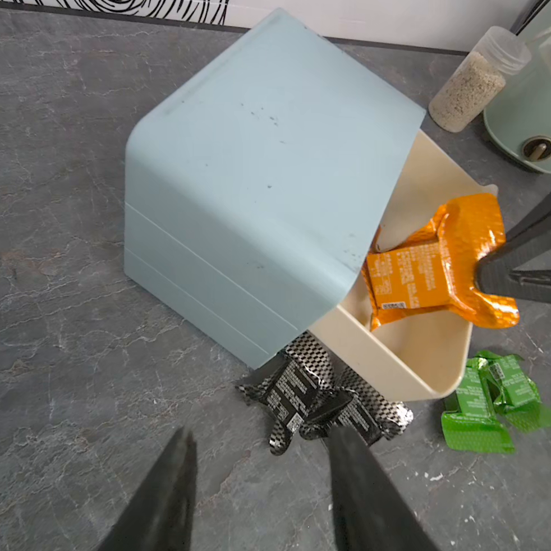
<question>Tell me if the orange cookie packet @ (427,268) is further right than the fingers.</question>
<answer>Yep.</answer>
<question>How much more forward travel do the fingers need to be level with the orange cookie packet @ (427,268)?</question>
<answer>115mm.</answer>
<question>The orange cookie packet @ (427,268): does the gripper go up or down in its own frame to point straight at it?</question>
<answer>Down.</answer>
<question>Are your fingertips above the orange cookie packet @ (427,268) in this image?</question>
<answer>Nope.</answer>
